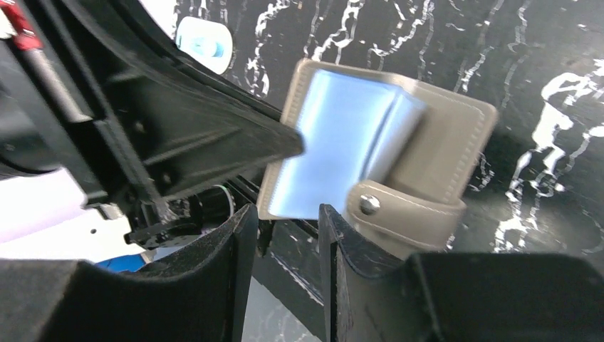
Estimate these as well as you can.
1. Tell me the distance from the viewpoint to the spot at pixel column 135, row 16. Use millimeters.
136 mm
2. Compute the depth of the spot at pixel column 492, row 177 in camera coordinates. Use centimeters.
23 cm
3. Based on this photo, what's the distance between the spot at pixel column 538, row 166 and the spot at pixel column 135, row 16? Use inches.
10 in
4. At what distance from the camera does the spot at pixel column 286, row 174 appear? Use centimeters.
18 cm
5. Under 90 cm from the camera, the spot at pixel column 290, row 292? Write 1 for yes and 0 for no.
1
